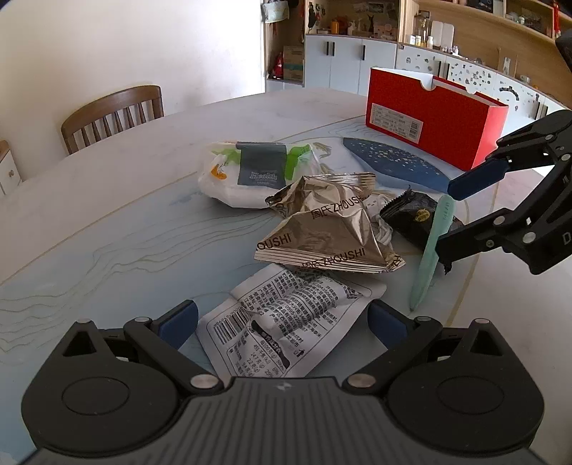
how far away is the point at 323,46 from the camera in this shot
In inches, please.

I'd say 81 in.

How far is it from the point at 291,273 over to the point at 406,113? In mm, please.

Around 344 mm, point to point.

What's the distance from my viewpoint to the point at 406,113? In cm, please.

It's about 35 cm away.

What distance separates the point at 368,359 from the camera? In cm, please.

The depth is 13 cm.

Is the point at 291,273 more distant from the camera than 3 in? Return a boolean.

true

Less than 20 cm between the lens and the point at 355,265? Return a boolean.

true

